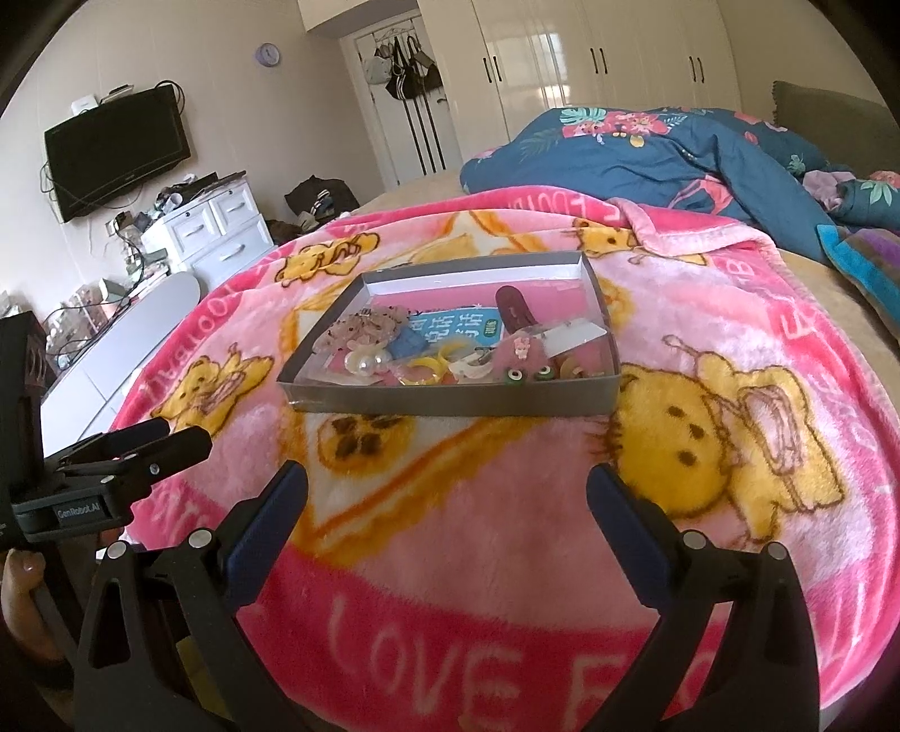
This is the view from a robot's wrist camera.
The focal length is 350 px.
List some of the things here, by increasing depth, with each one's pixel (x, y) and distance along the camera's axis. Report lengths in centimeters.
gray shallow box: [598, 395], 23.2 cm
yellow hair tie: [439, 365], 30.4 cm
yellow hair tie: [449, 346], 32.7 cm
blue packet: [484, 325], 35.9 cm
white drawer cabinet: [219, 235], 122.6 cm
black bag: [405, 83], 237.0 cm

